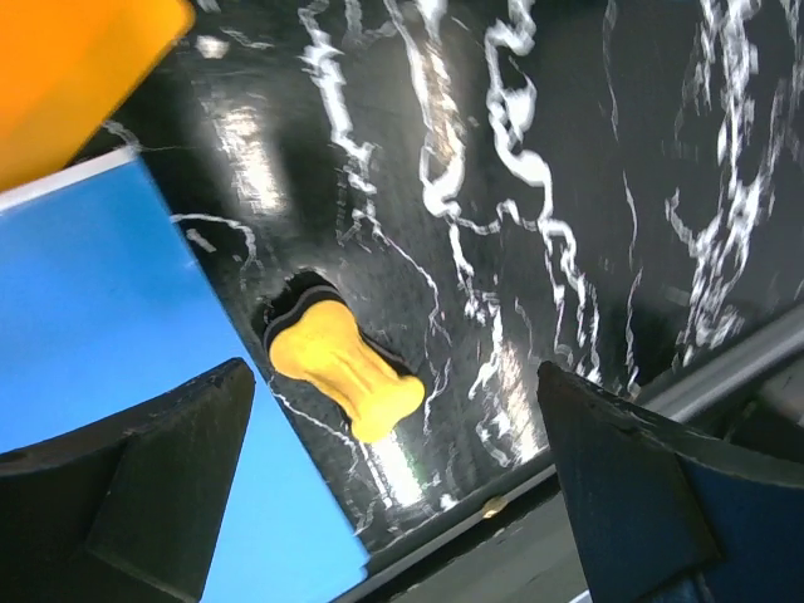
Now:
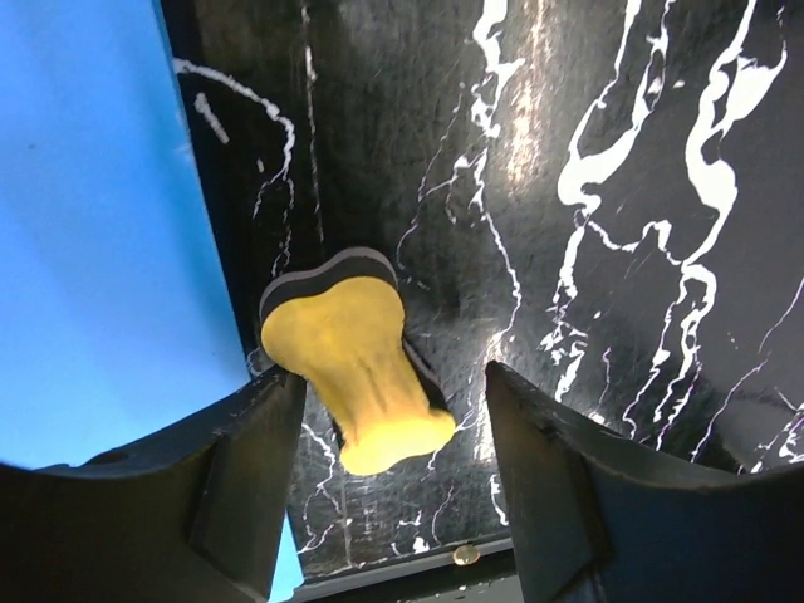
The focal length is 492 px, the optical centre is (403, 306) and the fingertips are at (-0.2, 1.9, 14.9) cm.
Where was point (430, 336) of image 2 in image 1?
[385, 331]
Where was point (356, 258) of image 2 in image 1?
[313, 294]
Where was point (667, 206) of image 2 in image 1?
[505, 191]
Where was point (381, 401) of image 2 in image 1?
[364, 381]
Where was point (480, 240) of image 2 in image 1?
[390, 256]
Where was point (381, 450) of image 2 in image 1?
[378, 419]
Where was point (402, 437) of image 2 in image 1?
[388, 404]
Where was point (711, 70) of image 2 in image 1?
[487, 104]
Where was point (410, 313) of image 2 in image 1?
[362, 318]
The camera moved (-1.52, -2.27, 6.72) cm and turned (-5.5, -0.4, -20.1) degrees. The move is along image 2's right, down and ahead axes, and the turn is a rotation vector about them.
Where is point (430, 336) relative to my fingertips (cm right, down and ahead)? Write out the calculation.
Match in image 1: (385, 331)
Lens distortion: small
Without the rotation = (385, 331) rotated by (5.5, 0.4, 20.1) degrees = (389, 278)
Shift in y = 278 - 336 = -58 px
Pixels from centre = 278 - 306 = -28 px
Depth = (focal length * move down - pixels from centre * move ahead) / shift = (492 * (-2.27) - (-28) * 6.72) / (-58) = (-1116.84 - (-188.16)) / (-58) = -928.68 / (-58) = 16.0 cm
Right of the camera = (x - centre x) * depth / focal length = (430 - 403) * 16.0 / 492 = 0.9 cm
Down from the camera = (y - centre y) * depth / focal length = (336 - 306) * 16.0 / 492 = 1.0 cm
From the fingertips = (right, down, depth) - fingertips = (0.9, 1.0, 16.0) - (-0.2, 1.9, 14.9) = (1.1, -0.9, 1.1) cm
Is that point where the fingertips would close? maybe
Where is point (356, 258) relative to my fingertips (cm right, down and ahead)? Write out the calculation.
Match in image 1: (313, 294)
Lens distortion: small
Without the rotation = (313, 294) rotated by (5.5, 0.4, 20.1) degrees = (334, 218)
Shift in y = 218 - 258 = -40 px
Pixels from centre = 218 - 306 = -88 px
Depth = (focal length * move down - pixels from centre * move ahead) / shift = (492 * (-2.27) - (-88) * 6.72) / (-40) = (-1116.84 - (-591.36)) / (-40) = -525.48 / (-40) = 13.1 cm
Right of the camera = (x - centre x) * depth / focal length = (356 - 403) * 13.1 / 492 = -1.3 cm
Down from the camera = (y - centre y) * depth / focal length = (258 - 306) * 13.1 / 492 = -1.3 cm
From the fingertips = (right, down, depth) - fingertips = (-1.3, -1.3, 13.1) - (-0.2, 1.9, 14.9) = (-1.1, -3.2, -1.8) cm
Is that point where the fingertips would close? no
